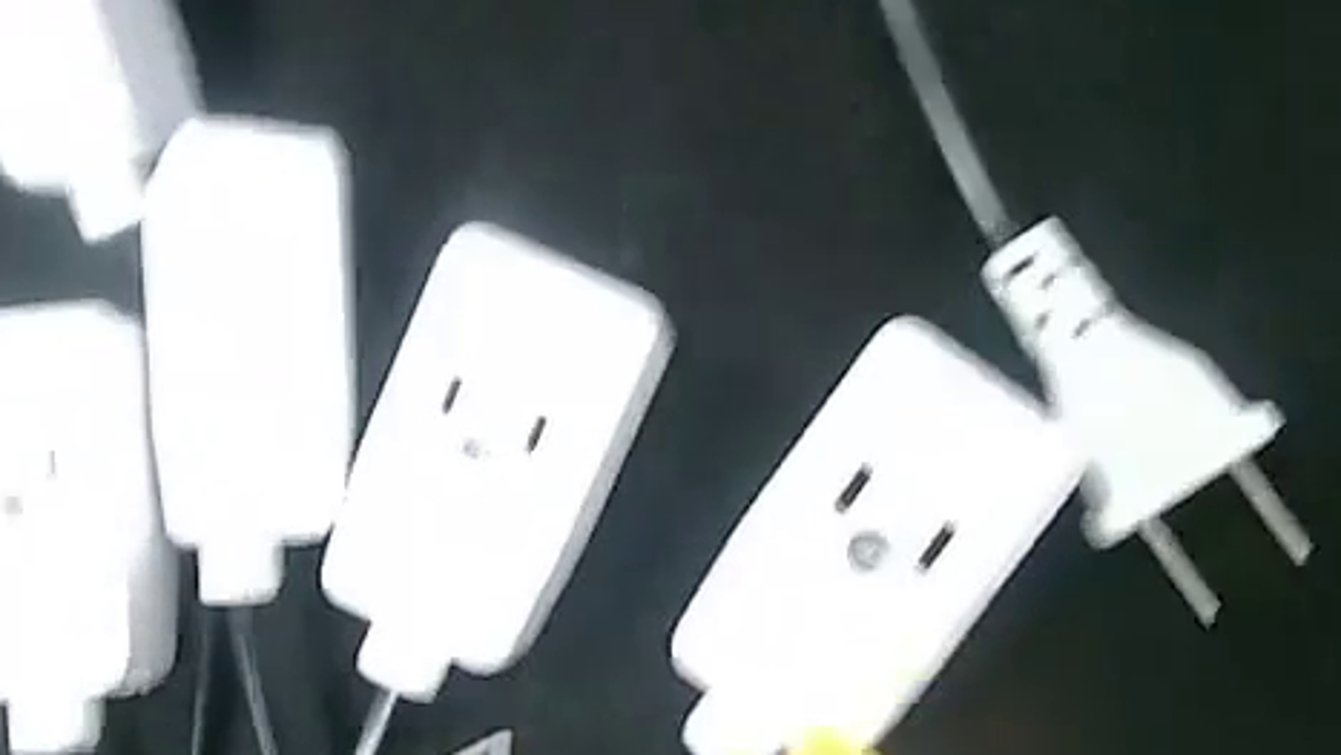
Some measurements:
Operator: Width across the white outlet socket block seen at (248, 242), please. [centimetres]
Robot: Approximately 2.6 cm.
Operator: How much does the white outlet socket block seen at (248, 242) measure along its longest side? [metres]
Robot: Approximately 0.061 m.
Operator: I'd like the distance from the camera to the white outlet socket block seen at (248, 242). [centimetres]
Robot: Approximately 16.6 cm.
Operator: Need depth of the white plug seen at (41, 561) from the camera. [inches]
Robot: Approximately 6.7 in.
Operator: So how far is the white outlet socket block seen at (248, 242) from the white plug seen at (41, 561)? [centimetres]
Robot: Approximately 5.0 cm.
